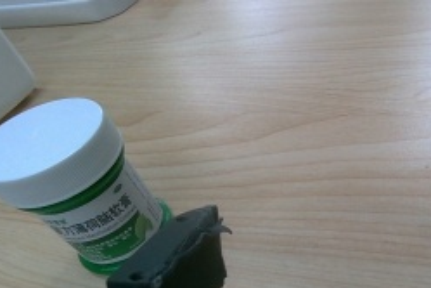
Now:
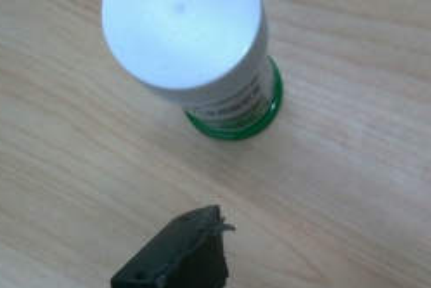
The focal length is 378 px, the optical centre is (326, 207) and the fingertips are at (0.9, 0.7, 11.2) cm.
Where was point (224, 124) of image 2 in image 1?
[103, 245]
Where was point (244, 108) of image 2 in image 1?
[118, 221]
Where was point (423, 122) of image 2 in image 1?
[303, 210]
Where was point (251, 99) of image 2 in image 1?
[123, 211]
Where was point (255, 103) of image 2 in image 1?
[130, 217]
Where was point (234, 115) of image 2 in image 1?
[108, 230]
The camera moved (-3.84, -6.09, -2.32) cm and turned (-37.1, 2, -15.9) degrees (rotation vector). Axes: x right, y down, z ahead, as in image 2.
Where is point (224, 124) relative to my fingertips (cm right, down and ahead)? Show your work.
Same point in image 1: (103, 245)
Lens distortion: small
With the camera's turn undone = (103, 245) rotated by (37.1, -2, 15.9) degrees = (67, -113)
Disparity in y = -113 - 124 = -237 px
Pixels from centre = -113 - 207 = -320 px
Depth = (focal length * move down - pixels from centre * move ahead) / disparity = (378 * (-6.09) - (-320) * (-2.32)) / (-237) = (-2302.02 - 742.4) / (-237) = -3044.42 / (-237) = 12.8 cm
Right of the camera = (x - centre x) * depth / focal length = (224 - 326) * 12.8 / 378 = -3.5 cm
Down from the camera = (y - centre y) * depth / focal length = (124 - 207) * 12.8 / 378 = -2.8 cm
From the fingertips = (right, down, depth) - fingertips = (-3.5, -2.8, 12.8) - (0.9, 0.7, 11.2) = (-4.4, -3.5, 1.6) cm
If I closed now, would that point be between the fingertips? no
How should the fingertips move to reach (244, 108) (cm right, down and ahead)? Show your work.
Same point in image 1: (118, 221)
Lens distortion: small
With the camera's turn undone = (118, 221) rotated by (37.1, -2, 15.9) degrees = (83, -146)
Disparity in y = -146 - 108 = -254 px
Pixels from centre = -146 - 207 = -353 px
Depth = (focal length * move down - pixels from centre * move ahead) / disparity = (378 * (-6.09) - (-353) * (-2.32)) / (-254) = (-2302.02 - 818.96) / (-254) = -3120.98 / (-254) = 12.3 cm
Right of the camera = (x - centre x) * depth / focal length = (244 - 326) * 12.3 / 378 = -2.7 cm
Down from the camera = (y - centre y) * depth / focal length = (108 - 207) * 12.3 / 378 = -3.2 cm
From the fingertips = (right, down, depth) - fingertips = (-2.7, -3.2, 12.3) - (0.9, 0.7, 11.2) = (-3.6, -3.9, 1.1) cm
If I closed now, would that point be between the fingertips? no
